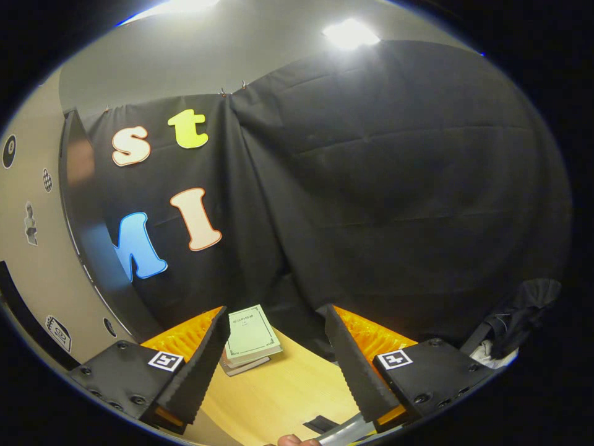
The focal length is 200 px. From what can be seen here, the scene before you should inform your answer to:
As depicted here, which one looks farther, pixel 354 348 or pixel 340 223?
pixel 340 223

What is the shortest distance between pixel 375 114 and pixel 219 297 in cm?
111.3

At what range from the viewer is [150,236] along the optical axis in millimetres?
667

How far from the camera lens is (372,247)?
0.722 m

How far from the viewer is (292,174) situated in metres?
0.845

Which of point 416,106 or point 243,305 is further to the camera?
point 243,305

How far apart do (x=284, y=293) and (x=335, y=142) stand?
83.6 centimetres

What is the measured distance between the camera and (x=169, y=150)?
2.506 ft

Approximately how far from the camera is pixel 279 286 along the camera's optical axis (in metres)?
0.964

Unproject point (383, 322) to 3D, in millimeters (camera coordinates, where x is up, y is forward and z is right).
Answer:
(-510, 746, 415)

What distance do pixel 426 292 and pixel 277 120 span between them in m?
1.064

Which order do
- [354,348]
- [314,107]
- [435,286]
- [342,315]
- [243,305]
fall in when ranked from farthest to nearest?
[243,305] > [314,107] > [435,286] > [342,315] > [354,348]

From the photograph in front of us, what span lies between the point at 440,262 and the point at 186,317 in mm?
1102

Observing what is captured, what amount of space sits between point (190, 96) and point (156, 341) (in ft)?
4.448

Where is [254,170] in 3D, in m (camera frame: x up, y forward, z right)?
(0.294, 0.926, -0.204)

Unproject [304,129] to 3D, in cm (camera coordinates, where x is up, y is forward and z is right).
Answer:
(44.8, 75.8, 4.2)

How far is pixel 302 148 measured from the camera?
0.783 metres

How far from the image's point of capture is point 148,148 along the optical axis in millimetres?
685

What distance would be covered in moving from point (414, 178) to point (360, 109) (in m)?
0.352

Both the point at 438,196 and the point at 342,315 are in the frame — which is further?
the point at 438,196

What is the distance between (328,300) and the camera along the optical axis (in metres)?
0.853

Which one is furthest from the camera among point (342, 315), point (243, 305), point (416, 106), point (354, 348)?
point (243, 305)

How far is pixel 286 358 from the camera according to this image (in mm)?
511
